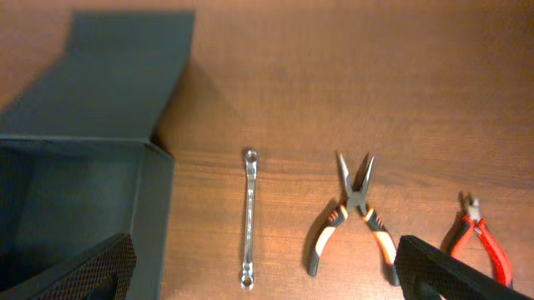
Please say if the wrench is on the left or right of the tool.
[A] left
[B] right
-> A
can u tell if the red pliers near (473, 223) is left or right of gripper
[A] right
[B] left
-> A
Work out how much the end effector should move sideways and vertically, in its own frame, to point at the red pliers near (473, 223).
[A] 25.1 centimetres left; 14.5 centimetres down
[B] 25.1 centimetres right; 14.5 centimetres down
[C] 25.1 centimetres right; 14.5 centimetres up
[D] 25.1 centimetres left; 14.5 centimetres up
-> B
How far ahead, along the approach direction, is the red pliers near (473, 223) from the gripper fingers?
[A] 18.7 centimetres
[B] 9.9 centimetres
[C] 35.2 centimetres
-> A
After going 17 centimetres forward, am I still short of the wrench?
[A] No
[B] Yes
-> B
